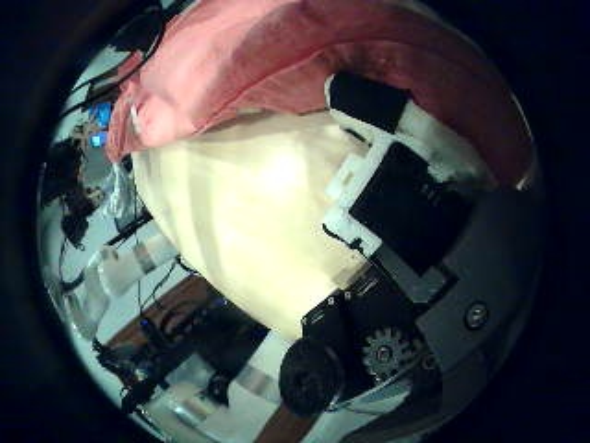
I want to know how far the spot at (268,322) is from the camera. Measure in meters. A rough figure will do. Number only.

0.20

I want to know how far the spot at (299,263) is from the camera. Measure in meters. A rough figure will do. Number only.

0.11

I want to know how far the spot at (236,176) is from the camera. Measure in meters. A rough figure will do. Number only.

0.10

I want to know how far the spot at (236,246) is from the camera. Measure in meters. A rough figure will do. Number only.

0.14

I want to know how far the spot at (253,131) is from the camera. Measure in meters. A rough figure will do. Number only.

0.08

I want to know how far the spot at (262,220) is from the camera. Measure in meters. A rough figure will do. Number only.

0.11

